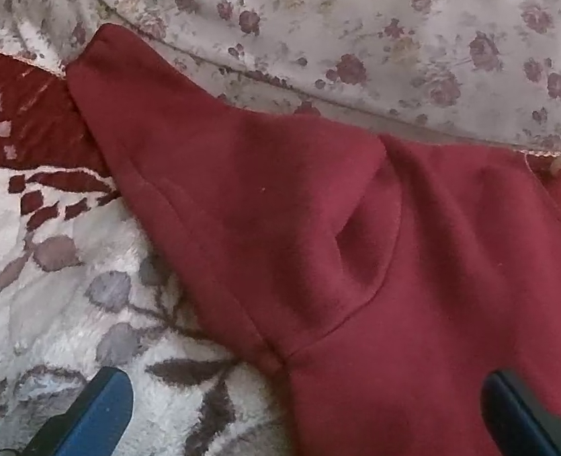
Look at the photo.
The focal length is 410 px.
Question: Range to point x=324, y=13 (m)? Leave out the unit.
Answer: 0.306

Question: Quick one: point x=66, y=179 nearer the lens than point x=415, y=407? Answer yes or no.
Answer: No.

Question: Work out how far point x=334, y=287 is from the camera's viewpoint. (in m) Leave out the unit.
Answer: 0.151

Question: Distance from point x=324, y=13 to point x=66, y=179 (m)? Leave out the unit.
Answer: 0.252

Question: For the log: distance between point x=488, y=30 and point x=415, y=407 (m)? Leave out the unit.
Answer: 0.292

